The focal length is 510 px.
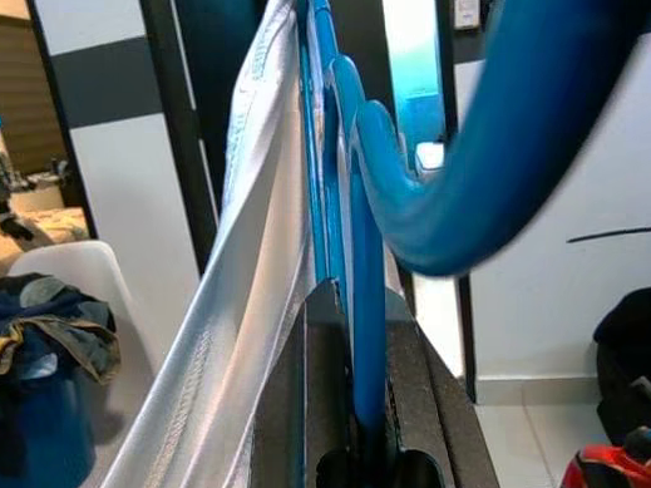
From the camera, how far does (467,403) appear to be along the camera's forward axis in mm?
75

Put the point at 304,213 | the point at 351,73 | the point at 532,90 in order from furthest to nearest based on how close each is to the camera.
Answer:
the point at 304,213 > the point at 351,73 > the point at 532,90

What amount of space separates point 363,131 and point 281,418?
4.1 cm

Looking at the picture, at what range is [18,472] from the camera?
795 mm

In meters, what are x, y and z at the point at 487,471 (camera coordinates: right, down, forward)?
(0.021, 0.029, 0.067)

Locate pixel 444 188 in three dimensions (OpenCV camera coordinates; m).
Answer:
(0.014, -0.007, 0.061)

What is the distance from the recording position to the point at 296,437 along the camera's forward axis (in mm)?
65

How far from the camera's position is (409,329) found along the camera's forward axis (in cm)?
8.4

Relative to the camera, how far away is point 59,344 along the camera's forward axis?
0.82 metres

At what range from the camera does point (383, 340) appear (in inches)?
2.74

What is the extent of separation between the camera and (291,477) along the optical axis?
0.06m

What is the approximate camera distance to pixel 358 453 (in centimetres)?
6.8

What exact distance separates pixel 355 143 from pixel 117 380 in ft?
3.56

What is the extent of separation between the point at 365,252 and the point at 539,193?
22 mm

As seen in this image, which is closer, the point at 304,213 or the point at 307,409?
the point at 307,409

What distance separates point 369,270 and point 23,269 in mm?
1147

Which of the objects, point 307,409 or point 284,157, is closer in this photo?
point 307,409

